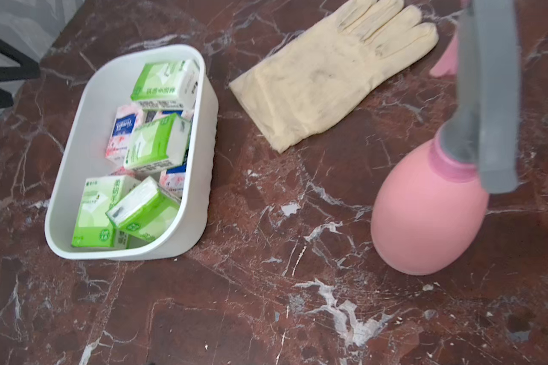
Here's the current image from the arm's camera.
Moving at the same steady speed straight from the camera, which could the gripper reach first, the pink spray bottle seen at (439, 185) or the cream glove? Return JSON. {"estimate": "the pink spray bottle"}
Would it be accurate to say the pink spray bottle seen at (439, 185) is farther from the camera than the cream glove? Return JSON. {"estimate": "no"}
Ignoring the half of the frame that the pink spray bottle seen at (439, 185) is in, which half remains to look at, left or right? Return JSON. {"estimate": "left"}
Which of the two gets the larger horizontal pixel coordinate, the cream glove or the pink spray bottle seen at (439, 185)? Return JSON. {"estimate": "the pink spray bottle"}
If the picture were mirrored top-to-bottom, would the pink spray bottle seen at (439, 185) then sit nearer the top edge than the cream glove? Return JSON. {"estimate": "yes"}
